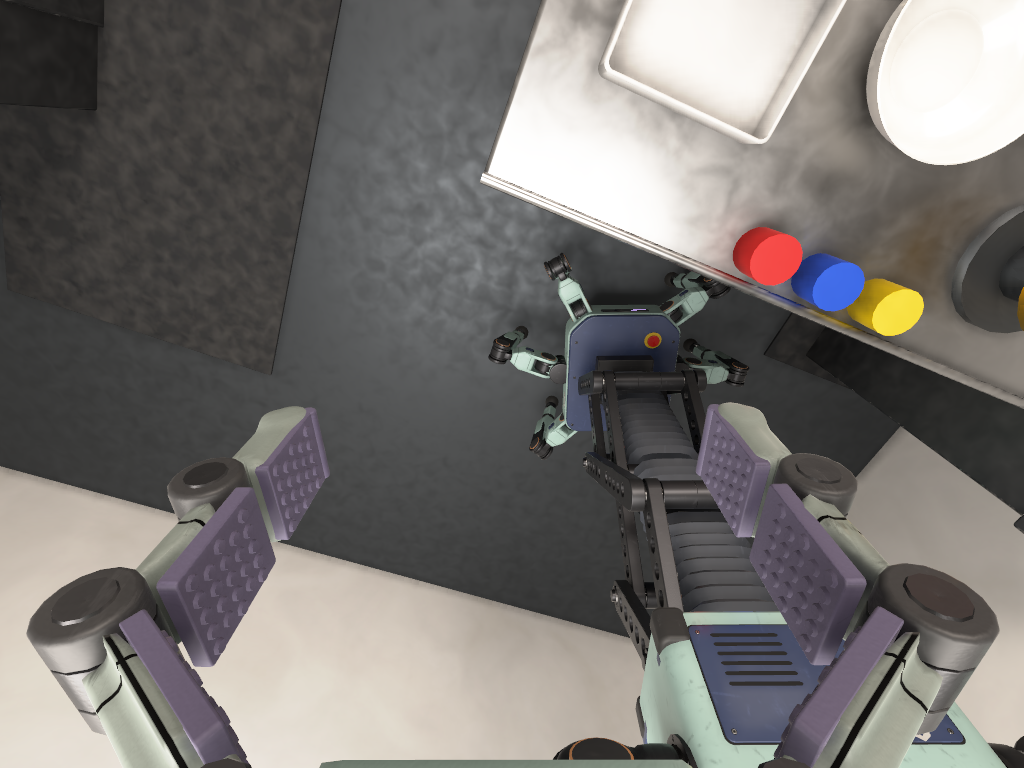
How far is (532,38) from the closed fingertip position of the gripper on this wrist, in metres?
0.625

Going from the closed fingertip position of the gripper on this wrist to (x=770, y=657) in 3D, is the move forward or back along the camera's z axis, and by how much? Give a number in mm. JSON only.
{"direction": "forward", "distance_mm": 389}

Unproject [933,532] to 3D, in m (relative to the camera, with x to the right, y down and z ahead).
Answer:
(1.377, 0.485, 1.601)

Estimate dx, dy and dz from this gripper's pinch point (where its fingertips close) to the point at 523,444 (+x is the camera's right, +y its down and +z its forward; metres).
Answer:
(0.044, 0.216, 1.735)

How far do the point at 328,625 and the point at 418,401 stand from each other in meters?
0.936

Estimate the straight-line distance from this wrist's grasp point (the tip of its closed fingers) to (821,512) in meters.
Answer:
0.075

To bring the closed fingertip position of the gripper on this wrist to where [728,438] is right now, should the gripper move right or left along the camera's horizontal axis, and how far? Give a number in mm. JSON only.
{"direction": "right", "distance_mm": 54}

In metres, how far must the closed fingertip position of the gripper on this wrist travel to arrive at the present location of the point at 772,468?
0.066

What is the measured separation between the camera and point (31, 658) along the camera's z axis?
57.38 inches

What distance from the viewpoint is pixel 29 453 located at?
190.2 cm

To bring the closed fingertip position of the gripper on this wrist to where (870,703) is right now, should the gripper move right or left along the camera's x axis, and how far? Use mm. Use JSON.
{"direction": "right", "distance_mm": 46}

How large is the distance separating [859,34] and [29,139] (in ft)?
6.521

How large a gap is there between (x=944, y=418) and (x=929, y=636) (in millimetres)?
1469

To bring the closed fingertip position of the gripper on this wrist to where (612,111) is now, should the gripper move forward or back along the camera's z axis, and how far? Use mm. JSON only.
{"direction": "forward", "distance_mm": 485}

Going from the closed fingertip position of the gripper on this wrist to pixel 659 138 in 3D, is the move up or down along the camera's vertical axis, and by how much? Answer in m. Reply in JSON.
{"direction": "up", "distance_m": 0.335}

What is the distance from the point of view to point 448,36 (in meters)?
1.299

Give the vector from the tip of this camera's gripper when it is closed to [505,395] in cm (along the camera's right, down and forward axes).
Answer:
(-2.4, 2.7, 164.1)

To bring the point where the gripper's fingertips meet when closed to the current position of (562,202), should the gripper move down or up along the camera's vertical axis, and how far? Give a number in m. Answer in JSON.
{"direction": "up", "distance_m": 0.265}

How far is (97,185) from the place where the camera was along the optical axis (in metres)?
1.452

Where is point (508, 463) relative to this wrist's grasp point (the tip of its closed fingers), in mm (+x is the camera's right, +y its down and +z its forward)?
(-14, 295, 1775)
